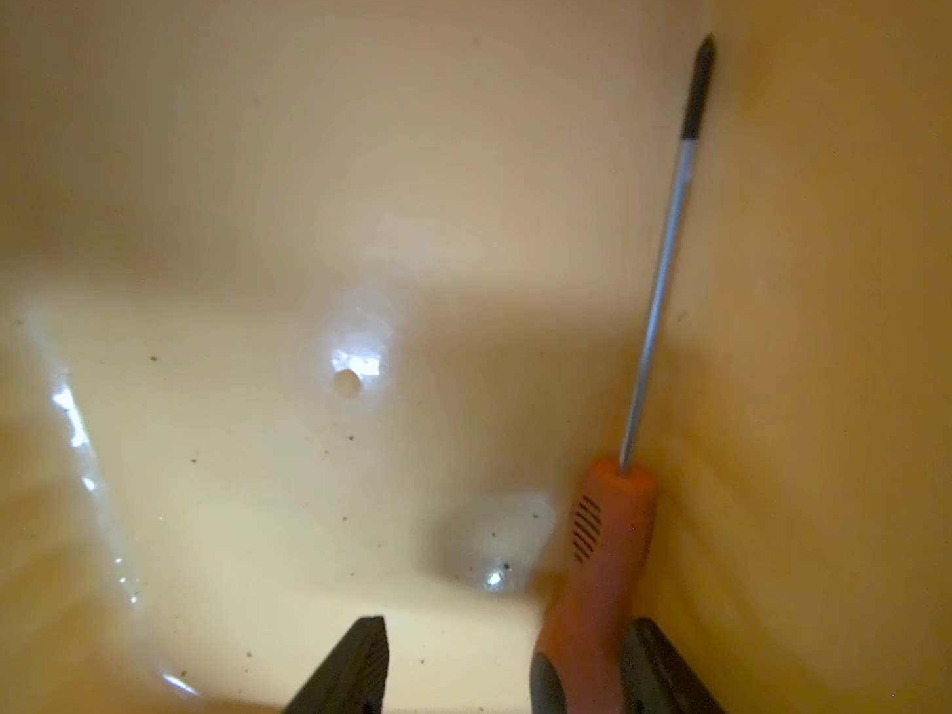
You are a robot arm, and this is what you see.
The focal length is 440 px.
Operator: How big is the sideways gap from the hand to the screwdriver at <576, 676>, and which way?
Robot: Right 0.020 metres.
